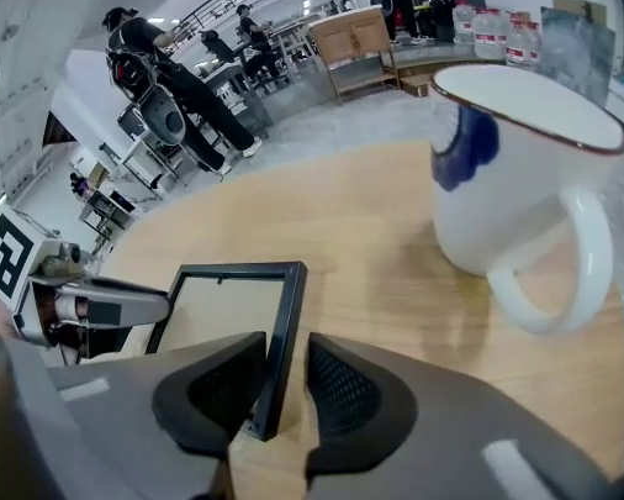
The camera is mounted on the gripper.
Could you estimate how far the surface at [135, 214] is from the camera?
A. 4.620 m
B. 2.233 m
B

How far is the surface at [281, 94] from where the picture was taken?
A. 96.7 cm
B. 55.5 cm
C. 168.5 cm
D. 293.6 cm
C

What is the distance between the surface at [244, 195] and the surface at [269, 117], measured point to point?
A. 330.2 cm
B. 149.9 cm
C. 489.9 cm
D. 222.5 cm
D

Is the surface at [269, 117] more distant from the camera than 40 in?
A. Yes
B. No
A

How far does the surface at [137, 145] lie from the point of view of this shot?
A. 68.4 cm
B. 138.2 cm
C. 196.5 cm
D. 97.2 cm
B

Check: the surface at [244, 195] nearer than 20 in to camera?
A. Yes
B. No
A

